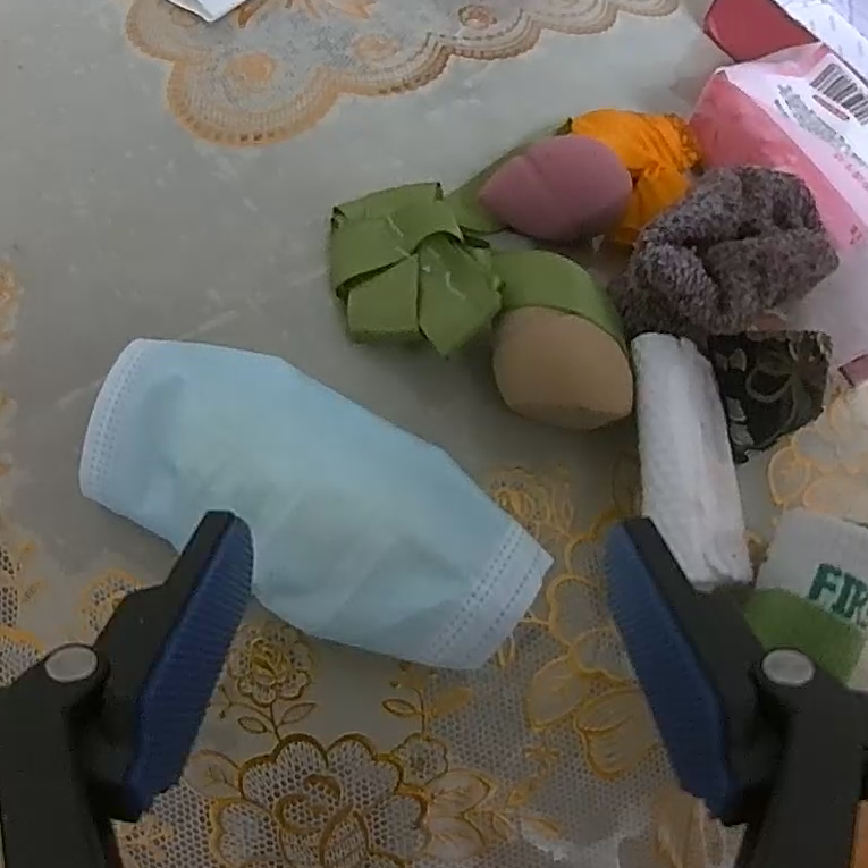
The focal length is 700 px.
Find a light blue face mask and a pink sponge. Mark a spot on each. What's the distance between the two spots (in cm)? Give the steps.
Light blue face mask: pixel (380, 547), depth ~ 17.4 cm
Pink sponge: pixel (563, 188), depth ~ 23.2 cm
Offset in the image plane ~ 12.1 cm
Depth offset = 23.2 - 17.4 = 5.8 cm
Straight-line distance = sqrt(offset in the image plane**2 + depth offset**2) = sqrt(12.1**2 + 5.8**2) = 13.4 cm
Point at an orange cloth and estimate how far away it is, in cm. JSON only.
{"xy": [657, 148], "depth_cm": 25.8}
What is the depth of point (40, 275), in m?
0.220
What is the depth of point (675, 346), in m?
0.204
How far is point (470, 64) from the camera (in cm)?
29.9
